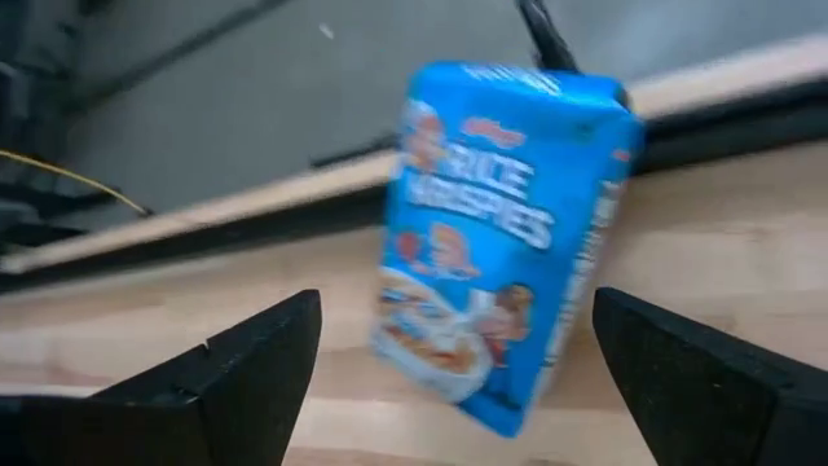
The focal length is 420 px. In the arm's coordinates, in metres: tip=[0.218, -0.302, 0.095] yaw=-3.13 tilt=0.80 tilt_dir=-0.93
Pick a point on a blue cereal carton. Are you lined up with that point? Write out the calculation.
Blue cereal carton: at (498, 246)
Spot straight below the gripper: (519, 315)
Offset right in the picture ≈ -0.004 m
Offset up in the picture ≈ 0.023 m
Picture right, in the arm's axes = (cos(yaw), sin(yaw)) = (cos(-3.13), sin(-3.13)) = (-1.000, -0.012)
Picture up, in the arm's axes = (-sin(yaw), cos(yaw)) = (0.012, -1.000)
Move = offset right · picture right + offset up · picture up = -0.004 · (-1.000, -0.012) + 0.023 · (0.012, -1.000) = (0.004, -0.023) m
New position = tip + move = (0.218, -0.302) + (0.004, -0.023) = (0.222, -0.325) m
Length of the move = √(0.004² + (-0.023)²) = 0.023 m
Lined up (within 0.02 m)? 0.023 ≥ 0.02, so no
